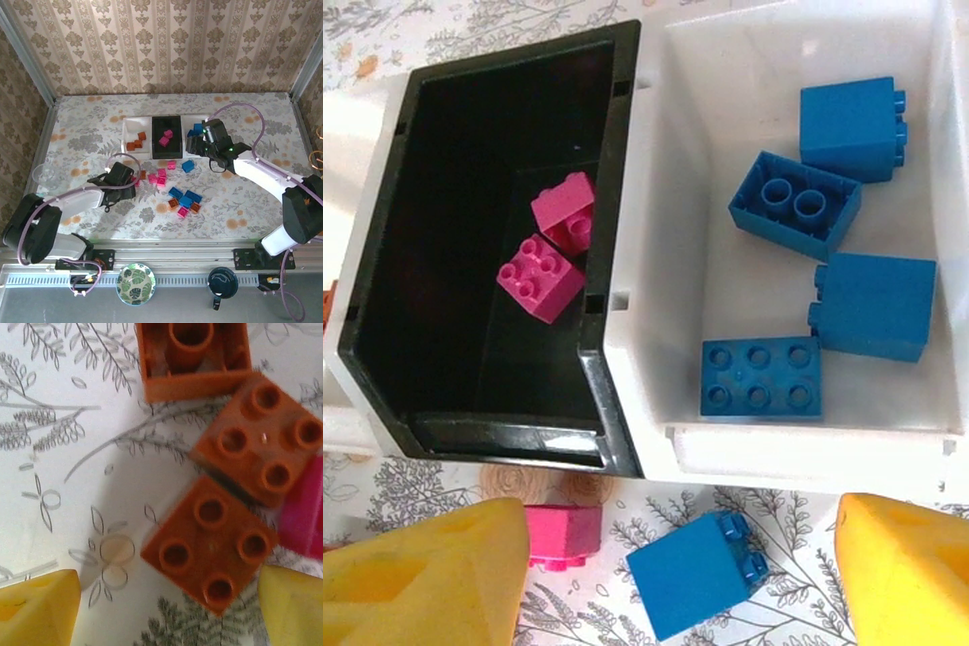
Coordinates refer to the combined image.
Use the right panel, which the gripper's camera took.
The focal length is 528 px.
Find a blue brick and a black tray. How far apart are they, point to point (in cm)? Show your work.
Blue brick: pixel (692, 572), depth ≈ 18.9 cm
Black tray: pixel (510, 68), depth ≈ 23.2 cm
Offset across the image ≈ 21.9 cm
Depth offset = 23.2 − 18.9 = 4.3 cm
Total distance = √(offset across the image² + depth offset²) = √(21.9² + 4.3²) = 22.3 cm
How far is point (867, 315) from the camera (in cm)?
19.3
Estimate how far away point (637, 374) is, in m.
0.176
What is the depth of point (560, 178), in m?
0.301
